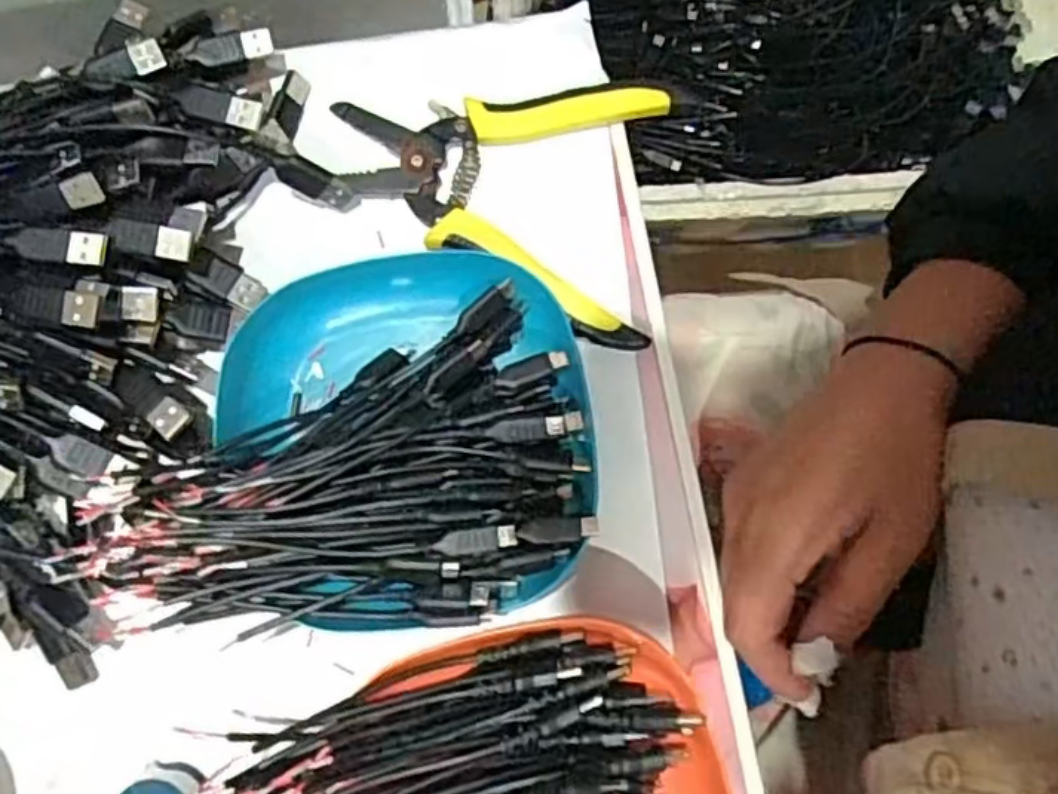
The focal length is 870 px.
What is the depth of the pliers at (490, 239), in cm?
37.9
